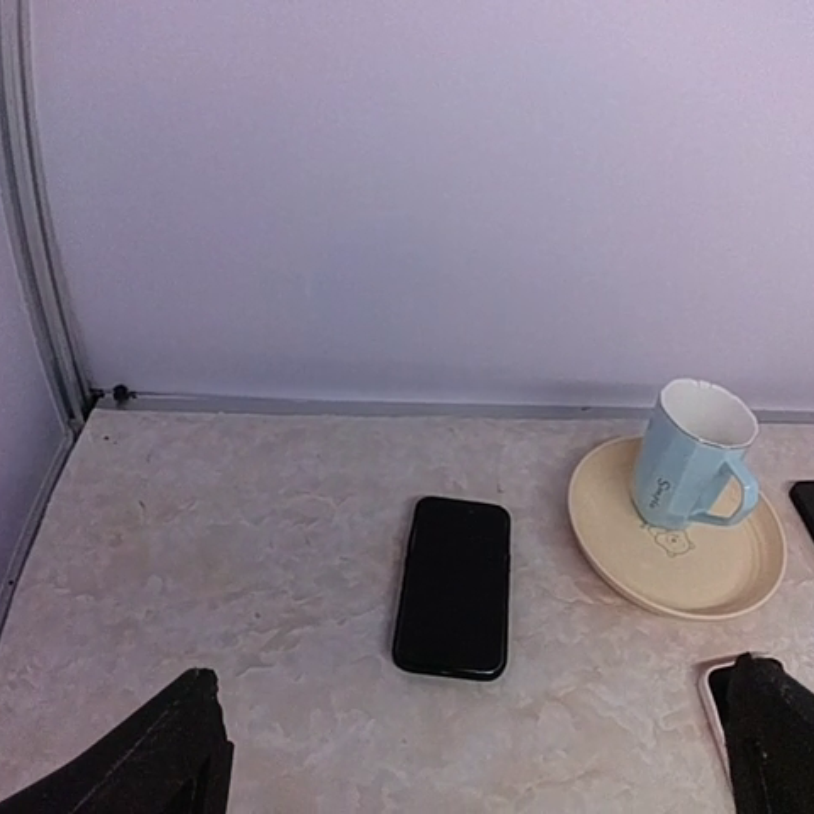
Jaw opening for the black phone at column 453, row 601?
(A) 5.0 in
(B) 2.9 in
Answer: B
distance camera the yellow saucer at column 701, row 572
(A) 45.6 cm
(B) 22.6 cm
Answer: A
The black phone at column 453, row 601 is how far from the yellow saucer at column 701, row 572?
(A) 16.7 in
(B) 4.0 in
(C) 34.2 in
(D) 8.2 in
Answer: D
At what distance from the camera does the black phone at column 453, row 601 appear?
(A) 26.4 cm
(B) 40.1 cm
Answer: B
